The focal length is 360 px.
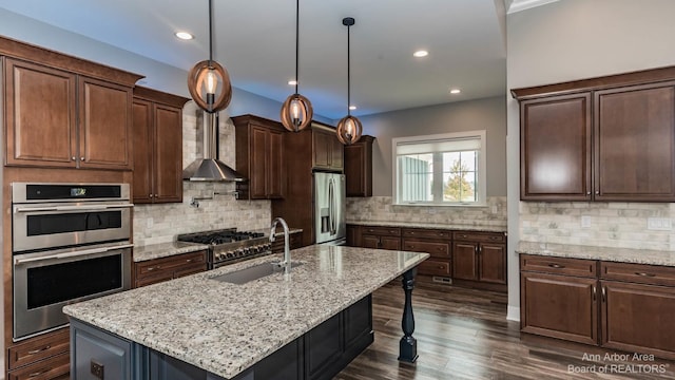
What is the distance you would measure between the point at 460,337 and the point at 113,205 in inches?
133

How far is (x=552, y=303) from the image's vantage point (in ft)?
10.8

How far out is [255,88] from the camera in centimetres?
503

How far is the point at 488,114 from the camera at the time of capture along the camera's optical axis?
5.63 metres

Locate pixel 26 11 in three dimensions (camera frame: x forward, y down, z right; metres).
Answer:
(2.89, -1.45, -2.53)

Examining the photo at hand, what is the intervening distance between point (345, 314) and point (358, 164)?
3961 mm

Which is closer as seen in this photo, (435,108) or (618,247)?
(618,247)

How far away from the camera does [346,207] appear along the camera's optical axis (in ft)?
22.7

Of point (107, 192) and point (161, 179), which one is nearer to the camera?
point (107, 192)

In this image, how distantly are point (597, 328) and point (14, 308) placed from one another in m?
4.57

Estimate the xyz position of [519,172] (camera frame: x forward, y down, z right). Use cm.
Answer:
(371, -18, 190)

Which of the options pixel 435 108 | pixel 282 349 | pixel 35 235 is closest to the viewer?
pixel 282 349

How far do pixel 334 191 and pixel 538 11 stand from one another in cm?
343

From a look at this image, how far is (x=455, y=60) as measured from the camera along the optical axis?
157 inches

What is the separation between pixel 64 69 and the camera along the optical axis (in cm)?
272

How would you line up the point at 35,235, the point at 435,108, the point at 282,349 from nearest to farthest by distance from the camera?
the point at 282,349
the point at 35,235
the point at 435,108

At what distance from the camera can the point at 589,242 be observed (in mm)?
3488

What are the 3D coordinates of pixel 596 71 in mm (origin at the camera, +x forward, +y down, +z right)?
(3371, -1127, 2458)

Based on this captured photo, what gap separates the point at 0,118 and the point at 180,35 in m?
1.56

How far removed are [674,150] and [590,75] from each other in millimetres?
967

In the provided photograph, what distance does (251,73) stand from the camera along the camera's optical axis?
4.39 m

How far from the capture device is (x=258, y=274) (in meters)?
2.55
